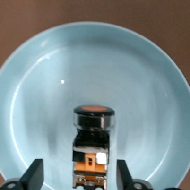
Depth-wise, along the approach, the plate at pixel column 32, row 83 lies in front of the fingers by 13 millimeters.
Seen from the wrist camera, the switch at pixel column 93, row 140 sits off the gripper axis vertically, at 35 millimeters up.
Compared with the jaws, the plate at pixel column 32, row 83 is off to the left.
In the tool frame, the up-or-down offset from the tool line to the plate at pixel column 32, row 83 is 81 millimeters up.
